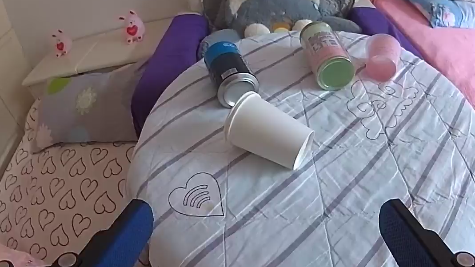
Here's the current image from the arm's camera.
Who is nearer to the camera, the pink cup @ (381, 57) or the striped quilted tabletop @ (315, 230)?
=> the striped quilted tabletop
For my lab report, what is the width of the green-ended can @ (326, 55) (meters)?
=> roughly 0.062 m
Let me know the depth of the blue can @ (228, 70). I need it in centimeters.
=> roughly 38.8 cm
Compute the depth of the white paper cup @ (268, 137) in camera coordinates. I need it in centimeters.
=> roughly 30.7 cm
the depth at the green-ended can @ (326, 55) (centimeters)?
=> roughly 40.2 cm
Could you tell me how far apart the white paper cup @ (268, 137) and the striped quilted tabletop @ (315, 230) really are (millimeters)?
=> roughly 115 mm
